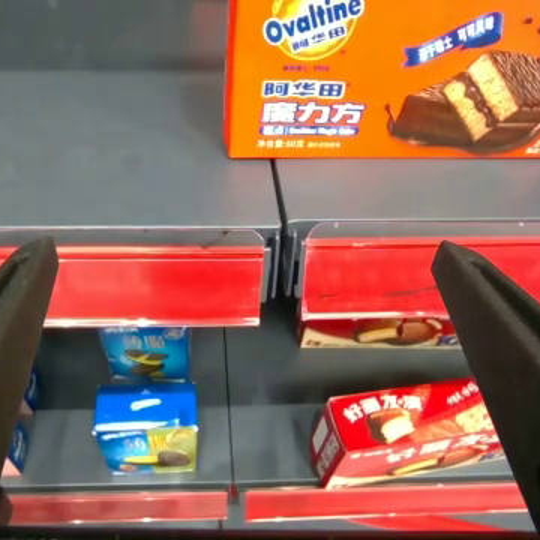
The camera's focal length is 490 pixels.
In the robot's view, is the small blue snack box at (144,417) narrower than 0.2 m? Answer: Yes.
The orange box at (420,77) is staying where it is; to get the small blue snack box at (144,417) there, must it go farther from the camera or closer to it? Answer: Closer.
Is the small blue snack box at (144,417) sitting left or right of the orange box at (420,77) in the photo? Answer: Left.
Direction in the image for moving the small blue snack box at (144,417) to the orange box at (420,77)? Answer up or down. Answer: Up.
